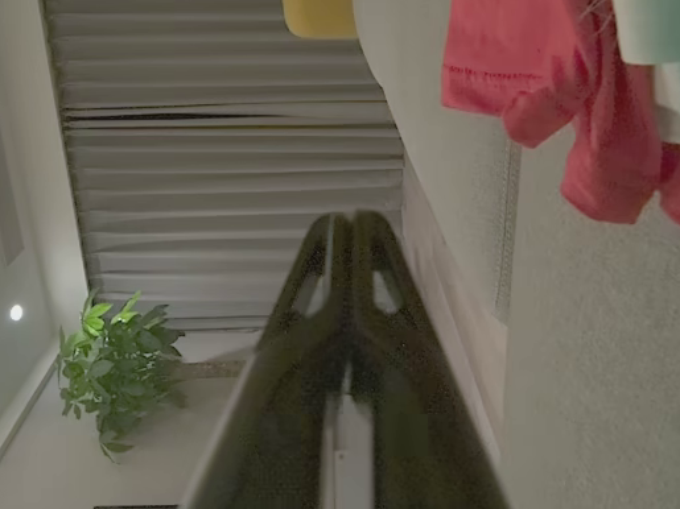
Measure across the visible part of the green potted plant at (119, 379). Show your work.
True size: about 78.1 cm
Edge pixels: (117, 305), (122, 453)
Size in the image = sqrt((122 - 117)^2 + (453 - 305)^2) = 148 px
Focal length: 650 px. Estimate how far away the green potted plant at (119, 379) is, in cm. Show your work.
Depth = focal length * true size / size in the image = 650 * 78.1 / 148 = 343.0 cm
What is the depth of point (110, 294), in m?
4.26
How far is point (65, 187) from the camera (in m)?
3.90
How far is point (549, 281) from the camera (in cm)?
33.0
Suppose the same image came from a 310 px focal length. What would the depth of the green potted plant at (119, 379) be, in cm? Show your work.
Depth = focal length * true size / size in the image = 310 * 78.1 / 148 = 163.6 cm
